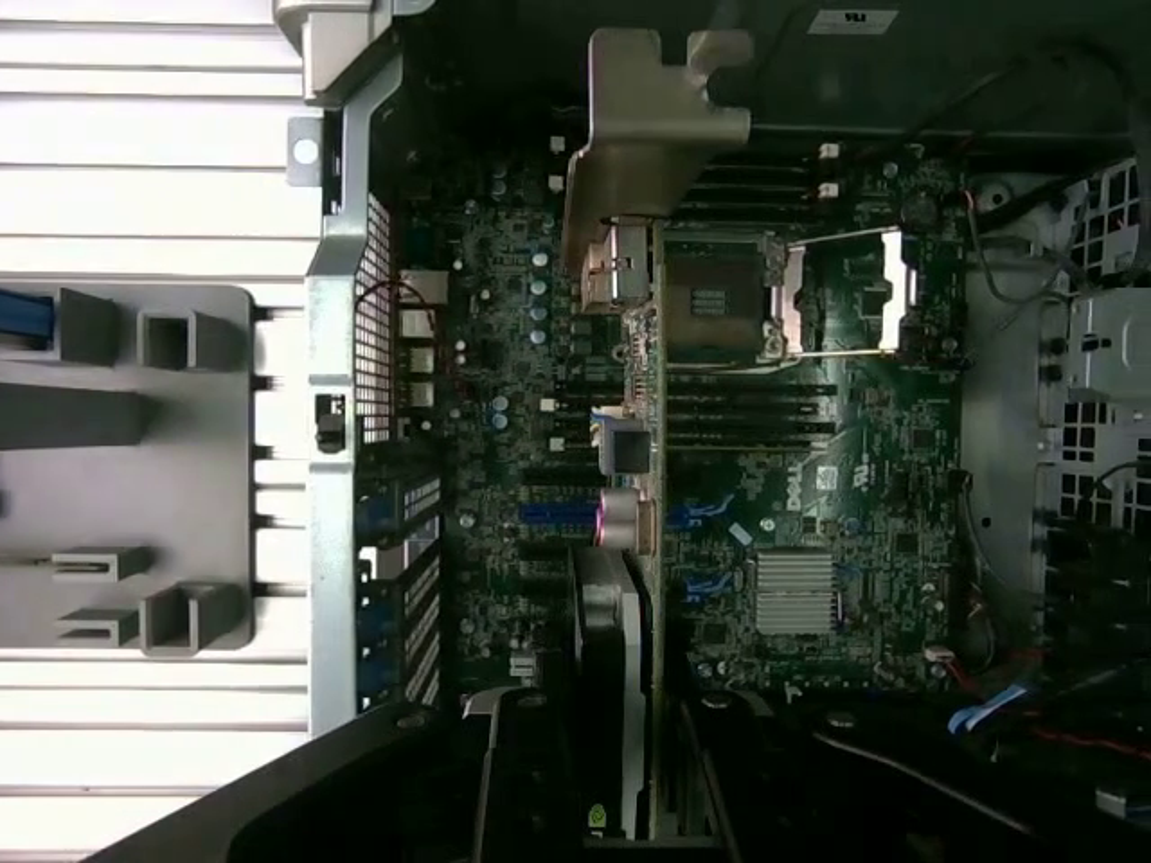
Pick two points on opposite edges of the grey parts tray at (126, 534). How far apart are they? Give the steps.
True size ≈ 20.2 cm
Edge pixels: (126, 284), (126, 648)
Size in pixels = 648 - 284 = 364 px
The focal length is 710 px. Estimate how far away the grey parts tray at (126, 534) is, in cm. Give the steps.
Depth = focal length * true size / size in pixels = 710 * 20.2 / 364 = 39.4 cm
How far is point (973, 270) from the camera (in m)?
0.388
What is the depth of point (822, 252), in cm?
38.4
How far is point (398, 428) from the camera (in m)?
0.358
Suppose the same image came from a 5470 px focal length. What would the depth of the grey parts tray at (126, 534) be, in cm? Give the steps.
Depth = focal length * true size / size in pixels = 5470 * 20.2 / 364 = 303.6 cm
